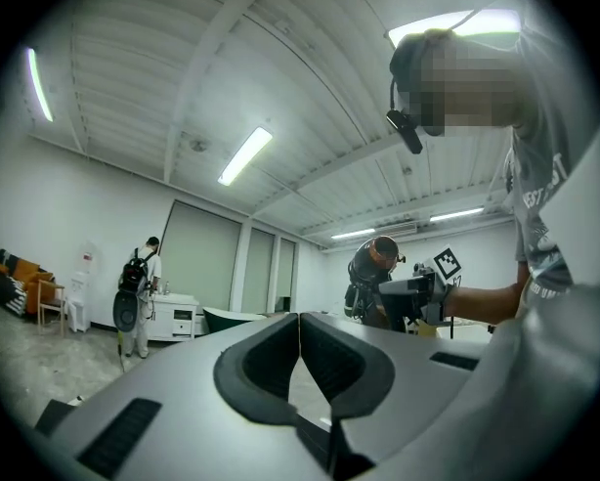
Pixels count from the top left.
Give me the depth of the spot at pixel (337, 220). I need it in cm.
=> It's 379.1 cm away.
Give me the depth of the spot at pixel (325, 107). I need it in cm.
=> It's 122.3 cm away.
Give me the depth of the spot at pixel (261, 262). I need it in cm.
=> It's 377.3 cm away.
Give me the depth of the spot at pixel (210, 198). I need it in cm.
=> It's 271.0 cm away.
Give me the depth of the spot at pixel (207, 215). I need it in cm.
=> It's 291.0 cm away.
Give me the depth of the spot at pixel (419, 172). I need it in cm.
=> It's 188.2 cm away.
